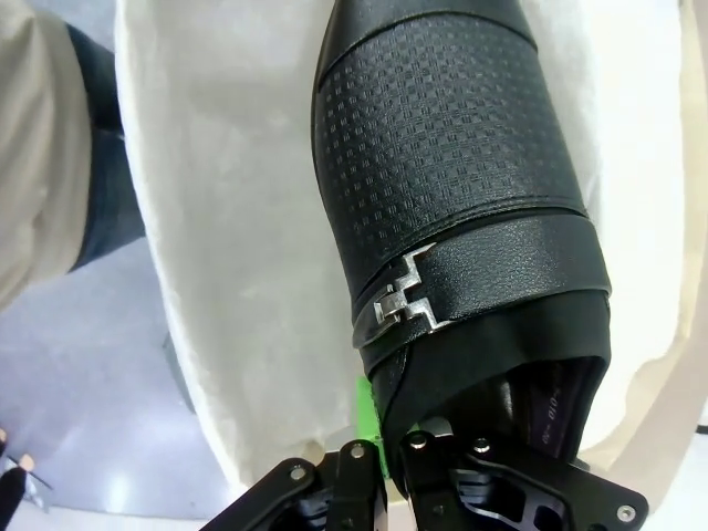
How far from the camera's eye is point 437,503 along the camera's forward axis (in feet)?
0.254

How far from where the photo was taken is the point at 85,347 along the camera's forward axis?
129.0 centimetres

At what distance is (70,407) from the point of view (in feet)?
4.509

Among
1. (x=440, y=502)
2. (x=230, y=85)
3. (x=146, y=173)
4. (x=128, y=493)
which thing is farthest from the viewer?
(x=128, y=493)

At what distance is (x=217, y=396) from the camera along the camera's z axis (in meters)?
0.190

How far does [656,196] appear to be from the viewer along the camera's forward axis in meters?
0.263

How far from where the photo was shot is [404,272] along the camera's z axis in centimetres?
10.7

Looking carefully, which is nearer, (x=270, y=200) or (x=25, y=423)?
(x=270, y=200)

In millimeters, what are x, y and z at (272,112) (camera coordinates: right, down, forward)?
(-55, -107, 250)

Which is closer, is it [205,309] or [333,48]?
[333,48]

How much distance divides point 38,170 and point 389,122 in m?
0.333

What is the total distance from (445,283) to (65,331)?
1.644 metres

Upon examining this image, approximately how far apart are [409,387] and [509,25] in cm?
12.3

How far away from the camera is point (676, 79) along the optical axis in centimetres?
23.6

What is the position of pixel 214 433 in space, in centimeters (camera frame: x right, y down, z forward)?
(-7.2, 8.2, 18.6)

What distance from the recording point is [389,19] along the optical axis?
0.110 m

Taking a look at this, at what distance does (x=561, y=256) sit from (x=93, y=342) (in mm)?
1609

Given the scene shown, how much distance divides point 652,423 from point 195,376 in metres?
0.526

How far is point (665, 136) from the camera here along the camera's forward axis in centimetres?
25.2

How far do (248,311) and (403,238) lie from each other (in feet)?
0.644

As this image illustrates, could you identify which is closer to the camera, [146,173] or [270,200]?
[146,173]

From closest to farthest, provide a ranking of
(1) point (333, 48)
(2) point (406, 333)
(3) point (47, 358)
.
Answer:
1. (2) point (406, 333)
2. (1) point (333, 48)
3. (3) point (47, 358)

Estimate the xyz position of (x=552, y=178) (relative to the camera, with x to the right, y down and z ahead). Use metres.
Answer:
(0.055, -0.026, 0.101)
